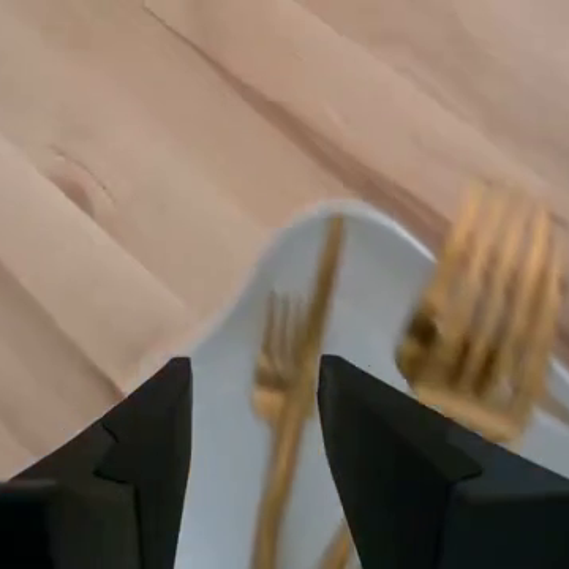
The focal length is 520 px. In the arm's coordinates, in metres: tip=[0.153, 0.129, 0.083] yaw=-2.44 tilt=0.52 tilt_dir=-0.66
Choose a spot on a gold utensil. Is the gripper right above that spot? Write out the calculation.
Gold utensil: pixel (296, 318)
Going straight down, the gripper lands at: (269, 369)
Gap right in the image ~ 0.011 m
Gap up in the image ~ 0.021 m
Image right, in the arm's axes = (cos(yaw), sin(yaw)) = (cos(-2.44), sin(-2.44)) = (-0.764, -0.645)
Image up, in the arm's axes = (-sin(yaw), cos(yaw)) = (0.645, -0.764)
Move = gap right * image right + gap up * image up = 0.011 * (-0.764, -0.645) + 0.021 * (0.645, -0.764) = (0.005, -0.023) m
Goal = tip + move = (0.153, 0.129) + (0.005, -0.023) = (0.158, 0.106) m
Distance to move = sqrt(0.005**2 + (-0.023)**2) = 0.024 m
Lined up (within 0.02 m)? 0.024 >= 0.02, so no
